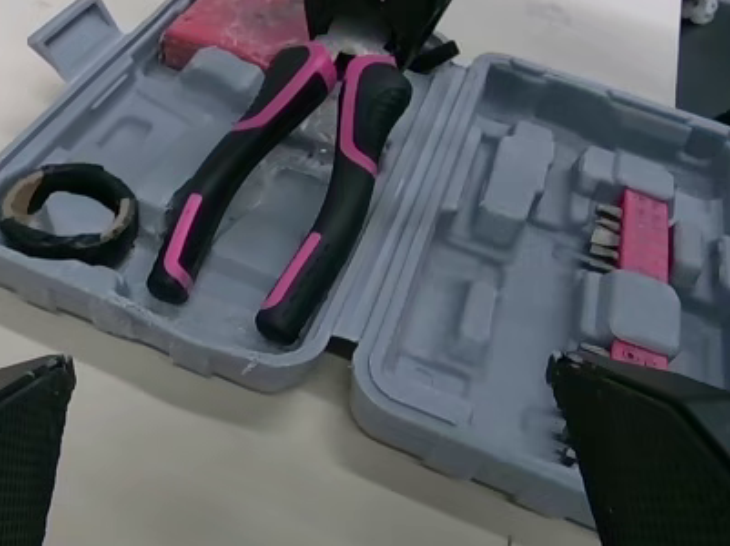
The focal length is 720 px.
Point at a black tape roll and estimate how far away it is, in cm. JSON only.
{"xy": [81, 179], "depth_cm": 23.3}
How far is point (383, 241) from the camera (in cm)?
23.0
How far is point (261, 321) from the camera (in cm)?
19.9
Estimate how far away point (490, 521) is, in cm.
18.9
